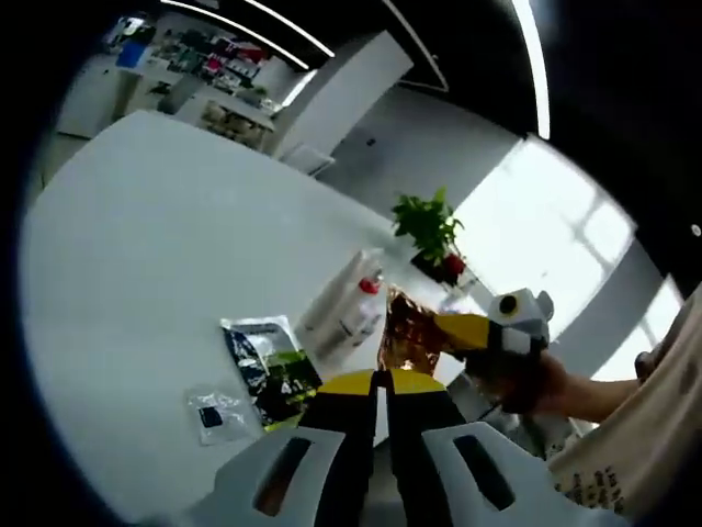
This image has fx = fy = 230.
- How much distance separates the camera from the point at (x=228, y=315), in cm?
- It's roughly 28cm from the lens.
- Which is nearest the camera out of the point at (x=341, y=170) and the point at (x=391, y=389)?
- The point at (x=391, y=389) is the nearer one.
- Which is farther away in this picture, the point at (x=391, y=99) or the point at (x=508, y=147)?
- Looks like the point at (x=391, y=99).
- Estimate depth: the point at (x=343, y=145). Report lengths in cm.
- Maybe 323cm.
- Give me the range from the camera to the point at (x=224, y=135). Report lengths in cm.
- It's about 269cm away.
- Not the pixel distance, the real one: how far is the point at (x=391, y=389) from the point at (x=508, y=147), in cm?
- Somewhere around 290cm.
